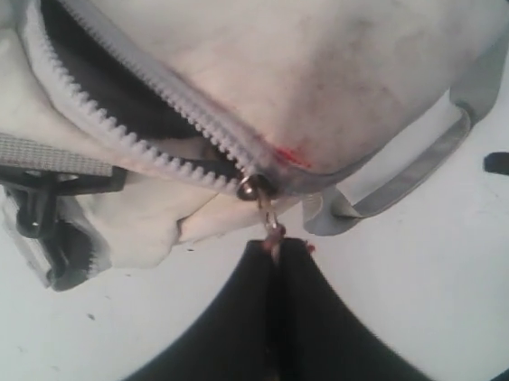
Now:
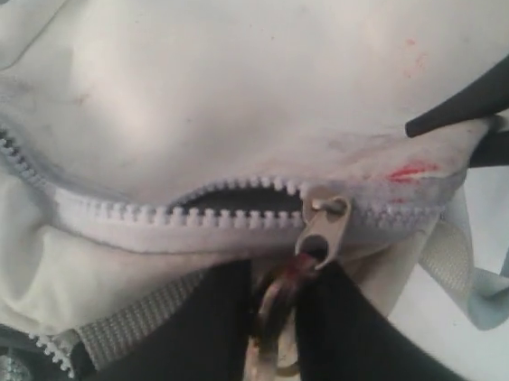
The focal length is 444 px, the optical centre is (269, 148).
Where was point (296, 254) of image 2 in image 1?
moved
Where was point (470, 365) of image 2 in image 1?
[357, 253]
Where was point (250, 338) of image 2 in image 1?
moved
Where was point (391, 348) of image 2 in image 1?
on the gripper
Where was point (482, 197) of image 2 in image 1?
[421, 139]
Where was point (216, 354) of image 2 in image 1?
on the gripper
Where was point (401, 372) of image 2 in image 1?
on the gripper
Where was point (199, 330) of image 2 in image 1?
on the gripper
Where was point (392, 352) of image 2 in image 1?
on the gripper
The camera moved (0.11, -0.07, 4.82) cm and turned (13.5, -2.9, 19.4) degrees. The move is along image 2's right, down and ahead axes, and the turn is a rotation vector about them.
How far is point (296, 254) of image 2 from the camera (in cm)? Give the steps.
Same point in image 1: it moved, so can't triangulate
Depth ≈ 9.3 cm
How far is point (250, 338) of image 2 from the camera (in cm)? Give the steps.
Same point in image 1: it moved, so can't triangulate
Depth ≈ 9.4 cm
